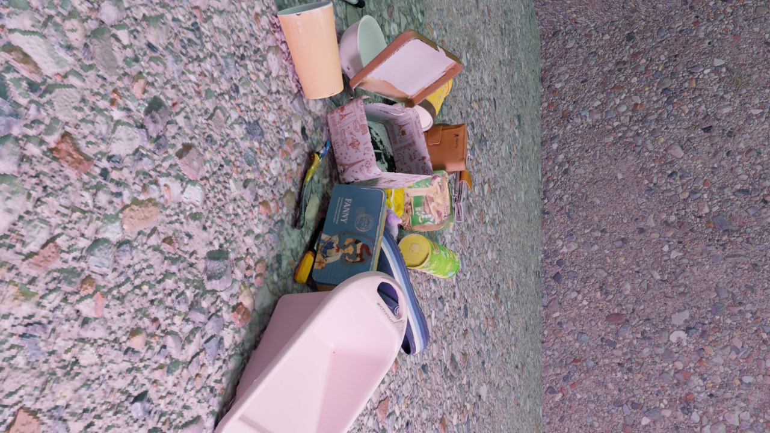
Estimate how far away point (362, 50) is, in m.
0.89
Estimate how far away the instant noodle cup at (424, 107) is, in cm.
112.0
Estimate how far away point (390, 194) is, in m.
1.00
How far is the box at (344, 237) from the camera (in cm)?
82.9
